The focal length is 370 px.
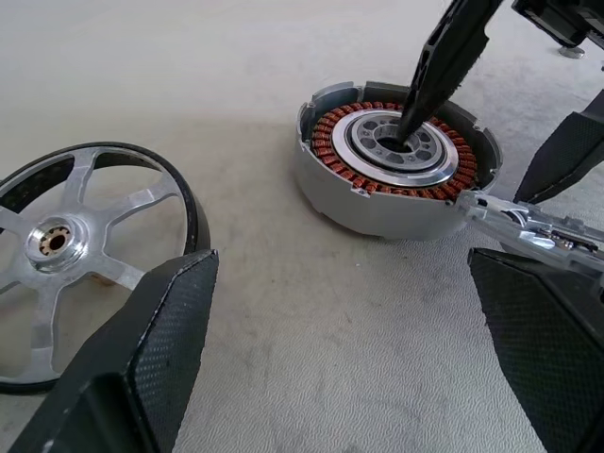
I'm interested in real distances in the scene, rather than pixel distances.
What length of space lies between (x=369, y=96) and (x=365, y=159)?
4.2cm

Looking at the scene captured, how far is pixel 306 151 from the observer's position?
0.115 meters

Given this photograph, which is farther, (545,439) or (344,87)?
(344,87)

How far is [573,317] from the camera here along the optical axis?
0.189 feet

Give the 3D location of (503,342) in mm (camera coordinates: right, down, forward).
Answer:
(43, 24, 78)

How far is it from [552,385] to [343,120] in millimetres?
104

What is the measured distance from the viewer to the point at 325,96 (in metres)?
0.140

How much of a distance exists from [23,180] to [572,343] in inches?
5.13

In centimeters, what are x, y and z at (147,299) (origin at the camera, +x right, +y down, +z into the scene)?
(-2.7, 1.2, 6.4)

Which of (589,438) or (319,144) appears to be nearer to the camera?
(589,438)

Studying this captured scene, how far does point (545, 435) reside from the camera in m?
0.063

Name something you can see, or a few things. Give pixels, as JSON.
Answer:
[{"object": "spoked rotor", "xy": [71, 251]}]

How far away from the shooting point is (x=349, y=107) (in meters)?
0.143

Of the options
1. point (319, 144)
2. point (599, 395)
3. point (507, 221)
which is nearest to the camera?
point (599, 395)

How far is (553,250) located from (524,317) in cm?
2.1

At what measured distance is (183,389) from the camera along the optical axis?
0.236 feet

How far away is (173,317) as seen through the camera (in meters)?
0.066

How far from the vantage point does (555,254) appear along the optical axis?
0.080 meters
